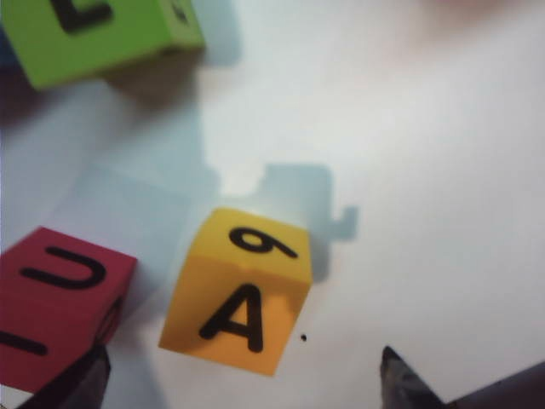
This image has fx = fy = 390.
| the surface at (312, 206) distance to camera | 0.192 m. |
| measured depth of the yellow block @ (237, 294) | 0.152 m. |
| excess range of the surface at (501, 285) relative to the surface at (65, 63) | 0.083 m. |
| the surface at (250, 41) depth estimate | 0.166 m. |
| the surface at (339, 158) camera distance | 0.183 m. |
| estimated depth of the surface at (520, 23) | 0.162 m. |
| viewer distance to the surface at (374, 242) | 0.198 m. |
